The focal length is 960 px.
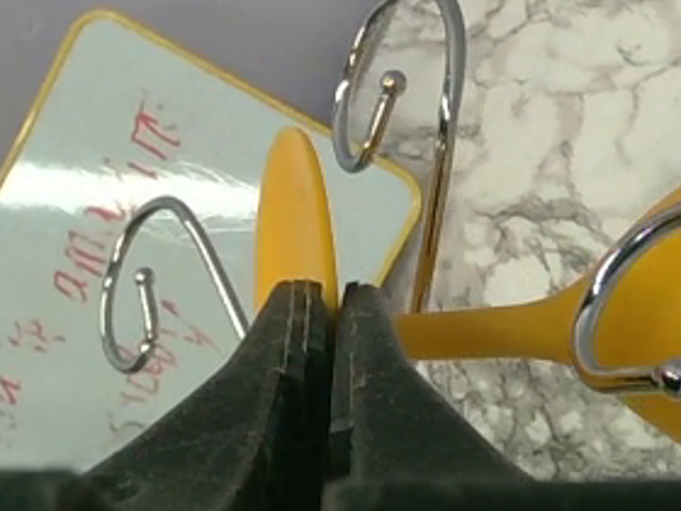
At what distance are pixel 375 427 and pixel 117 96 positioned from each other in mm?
622

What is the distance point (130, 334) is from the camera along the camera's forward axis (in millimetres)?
707

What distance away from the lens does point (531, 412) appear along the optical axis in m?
0.577

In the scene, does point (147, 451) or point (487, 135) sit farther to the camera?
point (487, 135)

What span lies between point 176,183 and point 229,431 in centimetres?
60.8

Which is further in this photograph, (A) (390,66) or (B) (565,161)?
(A) (390,66)

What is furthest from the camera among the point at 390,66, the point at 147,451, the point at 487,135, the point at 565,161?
the point at 390,66

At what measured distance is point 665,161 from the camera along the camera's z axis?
1.813 ft

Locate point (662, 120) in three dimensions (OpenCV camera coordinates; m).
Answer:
(0.194, -0.081, 0.563)

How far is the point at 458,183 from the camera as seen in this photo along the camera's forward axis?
68.5 centimetres

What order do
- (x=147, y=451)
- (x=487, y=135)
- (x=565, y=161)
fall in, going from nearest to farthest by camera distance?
(x=147, y=451) → (x=565, y=161) → (x=487, y=135)

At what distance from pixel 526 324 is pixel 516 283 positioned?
455mm

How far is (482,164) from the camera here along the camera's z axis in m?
0.673

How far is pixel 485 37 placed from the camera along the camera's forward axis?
2.333ft

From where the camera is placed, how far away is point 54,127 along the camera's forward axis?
683 mm

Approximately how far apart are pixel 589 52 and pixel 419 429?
1.903 ft

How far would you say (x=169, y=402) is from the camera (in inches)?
28.01

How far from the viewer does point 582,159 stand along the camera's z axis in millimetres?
603

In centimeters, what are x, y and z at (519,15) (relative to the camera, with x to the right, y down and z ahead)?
(13.2, -17.7, 68.9)

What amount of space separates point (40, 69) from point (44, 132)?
8.0 centimetres

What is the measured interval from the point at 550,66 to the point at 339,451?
0.601 metres

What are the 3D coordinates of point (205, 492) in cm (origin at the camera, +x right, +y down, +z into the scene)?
(-1.0, 1.7, 7.2)

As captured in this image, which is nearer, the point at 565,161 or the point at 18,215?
the point at 565,161
